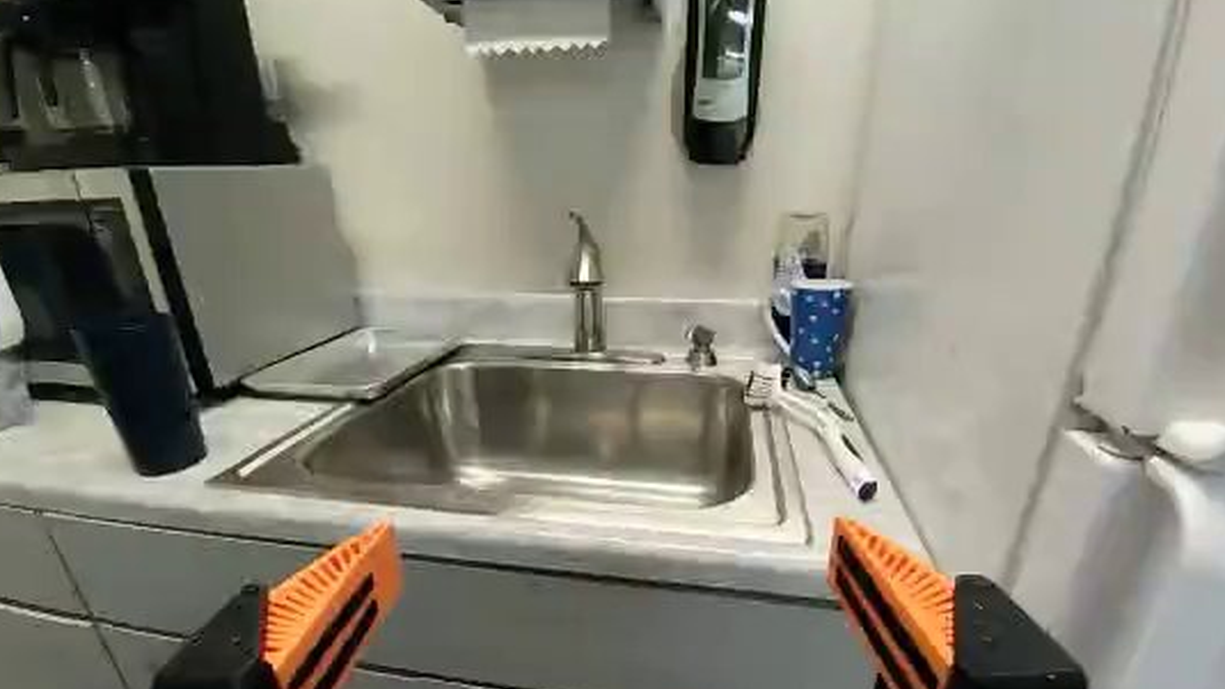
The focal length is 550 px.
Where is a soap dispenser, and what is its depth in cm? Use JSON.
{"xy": [724, 33], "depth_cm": 74.8}
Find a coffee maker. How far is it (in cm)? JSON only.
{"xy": [143, 10], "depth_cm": 70.1}
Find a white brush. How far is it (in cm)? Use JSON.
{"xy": [832, 440], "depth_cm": 60.6}
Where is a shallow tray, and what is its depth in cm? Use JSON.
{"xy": [353, 365], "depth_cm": 96.8}
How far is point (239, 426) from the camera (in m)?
0.722
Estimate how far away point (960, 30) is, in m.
0.464
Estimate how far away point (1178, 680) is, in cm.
24.3
